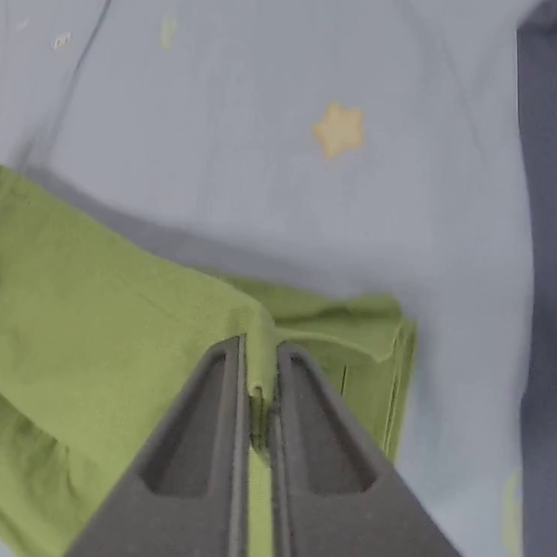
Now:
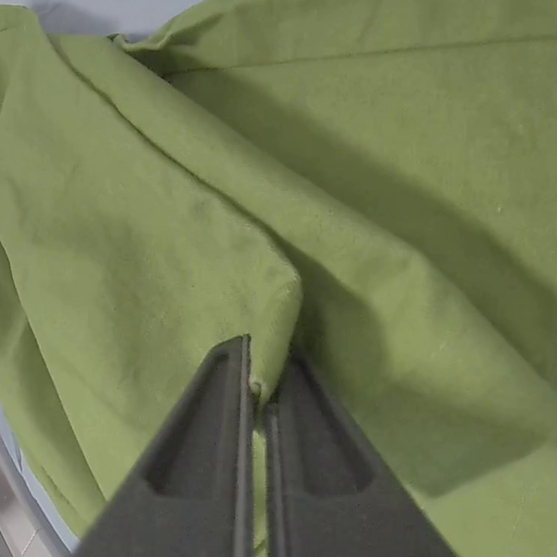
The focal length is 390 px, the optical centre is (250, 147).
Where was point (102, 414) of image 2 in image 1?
[104, 479]
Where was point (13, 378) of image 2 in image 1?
[12, 449]
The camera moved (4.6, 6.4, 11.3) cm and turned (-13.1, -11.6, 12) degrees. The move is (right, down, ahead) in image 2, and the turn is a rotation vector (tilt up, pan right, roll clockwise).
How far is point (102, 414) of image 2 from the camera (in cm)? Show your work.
In image 1: (104, 479)
Lens distortion: too large to triangulate
Depth by eye ≈ 11.8 cm
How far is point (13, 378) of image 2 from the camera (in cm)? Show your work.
In image 1: (12, 449)
Lens distortion: too large to triangulate
Depth by eye ≈ 16.7 cm
